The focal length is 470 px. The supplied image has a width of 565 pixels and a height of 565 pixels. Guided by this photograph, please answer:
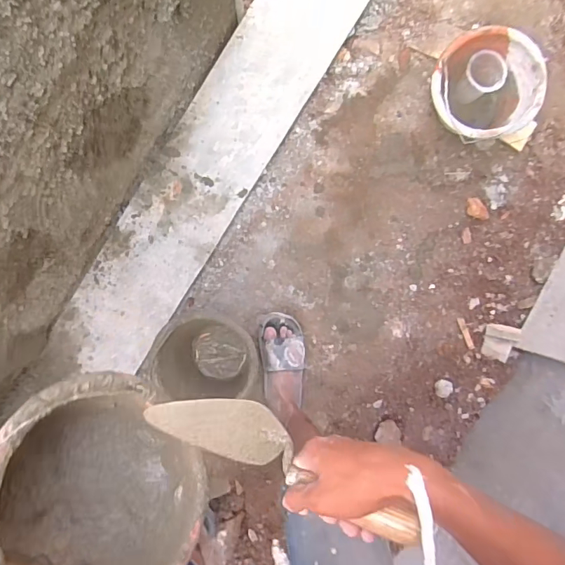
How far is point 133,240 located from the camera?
1.233m

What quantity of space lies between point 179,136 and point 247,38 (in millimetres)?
312

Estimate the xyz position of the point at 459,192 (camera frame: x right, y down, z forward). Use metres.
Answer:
(0.489, -0.249, 1.298)

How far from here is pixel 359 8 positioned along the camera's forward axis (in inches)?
47.99

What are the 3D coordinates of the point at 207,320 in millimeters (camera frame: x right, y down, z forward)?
(-203, 102, 1280)

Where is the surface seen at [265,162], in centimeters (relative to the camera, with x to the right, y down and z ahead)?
(-4.5, -31.8, 124.2)

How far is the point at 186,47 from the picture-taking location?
106.2 cm

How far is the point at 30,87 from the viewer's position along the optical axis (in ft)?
1.898

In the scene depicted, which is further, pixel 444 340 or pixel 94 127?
pixel 444 340

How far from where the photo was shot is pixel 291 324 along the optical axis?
1225mm

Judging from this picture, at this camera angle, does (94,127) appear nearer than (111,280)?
Yes

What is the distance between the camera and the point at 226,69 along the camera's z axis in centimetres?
122.5

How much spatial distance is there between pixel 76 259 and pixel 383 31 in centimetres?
101.1

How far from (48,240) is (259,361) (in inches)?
23.59

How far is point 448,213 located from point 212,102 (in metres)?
0.704

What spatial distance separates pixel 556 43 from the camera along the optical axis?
1.344m

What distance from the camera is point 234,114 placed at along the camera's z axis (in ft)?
4.017

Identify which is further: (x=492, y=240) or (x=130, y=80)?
(x=492, y=240)

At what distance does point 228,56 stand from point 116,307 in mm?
726

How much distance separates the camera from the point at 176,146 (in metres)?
1.235

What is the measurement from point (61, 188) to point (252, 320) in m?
0.625
